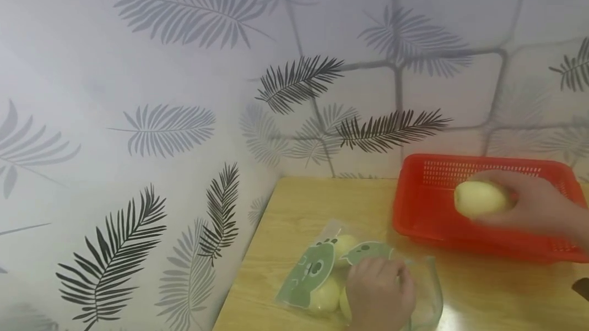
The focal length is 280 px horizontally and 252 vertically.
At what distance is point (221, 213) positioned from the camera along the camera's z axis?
66.7 centimetres

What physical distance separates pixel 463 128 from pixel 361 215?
34.5cm

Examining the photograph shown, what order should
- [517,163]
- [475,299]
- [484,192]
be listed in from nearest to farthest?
1. [484,192]
2. [475,299]
3. [517,163]

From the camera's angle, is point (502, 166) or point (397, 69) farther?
point (502, 166)

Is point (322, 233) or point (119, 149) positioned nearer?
point (119, 149)

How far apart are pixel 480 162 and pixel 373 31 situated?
0.428 m

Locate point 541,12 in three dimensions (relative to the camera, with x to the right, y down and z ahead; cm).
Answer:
(39.5, -27.1, 42.8)

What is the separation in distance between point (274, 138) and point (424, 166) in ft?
1.363

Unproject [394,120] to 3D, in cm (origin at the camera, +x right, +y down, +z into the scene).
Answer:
(23.7, -11.8, 65.7)

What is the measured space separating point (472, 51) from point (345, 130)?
0.318m

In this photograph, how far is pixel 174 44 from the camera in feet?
1.694

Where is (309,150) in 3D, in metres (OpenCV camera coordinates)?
(0.044, -0.049, 0.808)

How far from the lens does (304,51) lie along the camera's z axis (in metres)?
0.584

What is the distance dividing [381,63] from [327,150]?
30.6 cm

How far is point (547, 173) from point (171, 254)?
0.793 metres

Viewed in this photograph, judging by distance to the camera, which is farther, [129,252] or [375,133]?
[375,133]

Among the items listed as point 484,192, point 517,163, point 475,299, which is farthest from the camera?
point 517,163

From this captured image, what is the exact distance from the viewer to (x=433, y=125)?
64.6cm

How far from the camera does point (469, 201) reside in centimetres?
42.9

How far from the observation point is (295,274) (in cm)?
65.5

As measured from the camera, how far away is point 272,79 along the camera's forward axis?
65.5cm

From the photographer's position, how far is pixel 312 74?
611mm

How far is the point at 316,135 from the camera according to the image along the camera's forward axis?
75.9cm
